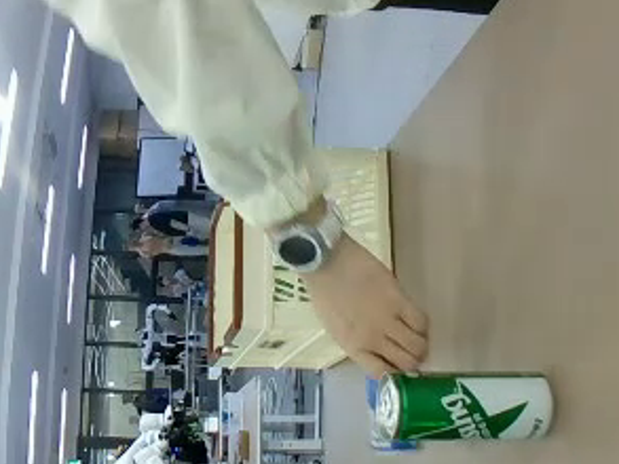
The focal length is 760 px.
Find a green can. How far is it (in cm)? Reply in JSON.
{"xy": [465, 406], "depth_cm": 55.7}
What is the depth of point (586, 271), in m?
0.540
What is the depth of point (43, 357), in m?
4.686
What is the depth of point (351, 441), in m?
1.143
